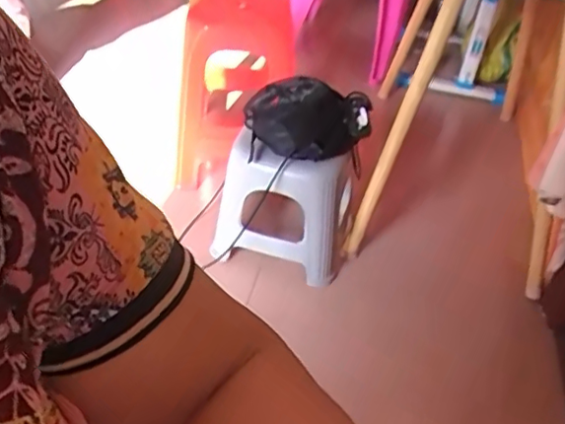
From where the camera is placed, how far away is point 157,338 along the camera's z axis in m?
0.310

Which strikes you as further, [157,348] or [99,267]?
[157,348]

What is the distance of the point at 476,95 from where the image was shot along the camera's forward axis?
2.229 metres

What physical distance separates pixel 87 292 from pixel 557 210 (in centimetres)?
121.4

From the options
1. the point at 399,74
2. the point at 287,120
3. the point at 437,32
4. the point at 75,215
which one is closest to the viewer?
the point at 75,215

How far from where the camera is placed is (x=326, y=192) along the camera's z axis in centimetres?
134.1

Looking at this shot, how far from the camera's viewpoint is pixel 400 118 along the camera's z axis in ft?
4.474

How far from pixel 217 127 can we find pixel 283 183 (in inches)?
23.29

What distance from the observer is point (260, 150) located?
1306 millimetres

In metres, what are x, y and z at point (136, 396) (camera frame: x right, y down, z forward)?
(-0.076, 0.097, 0.317)

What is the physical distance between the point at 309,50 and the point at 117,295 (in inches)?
83.04

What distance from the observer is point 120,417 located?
321mm

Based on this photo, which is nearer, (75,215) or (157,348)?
(75,215)

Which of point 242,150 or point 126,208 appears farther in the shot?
point 242,150

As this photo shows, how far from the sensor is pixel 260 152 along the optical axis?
4.289 feet

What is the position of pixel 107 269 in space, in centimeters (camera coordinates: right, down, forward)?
(-7.2, 2.4, 25.0)

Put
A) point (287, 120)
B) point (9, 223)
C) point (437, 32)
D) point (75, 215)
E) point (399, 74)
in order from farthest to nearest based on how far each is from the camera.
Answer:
point (399, 74)
point (287, 120)
point (437, 32)
point (75, 215)
point (9, 223)

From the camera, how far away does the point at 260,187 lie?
4.358 feet

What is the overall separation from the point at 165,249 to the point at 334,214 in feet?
3.762

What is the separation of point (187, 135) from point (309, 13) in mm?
925

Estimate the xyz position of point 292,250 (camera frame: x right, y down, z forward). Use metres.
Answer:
(0.023, 0.091, 1.410)

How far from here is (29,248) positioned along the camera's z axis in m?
0.222

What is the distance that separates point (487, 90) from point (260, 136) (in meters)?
1.225
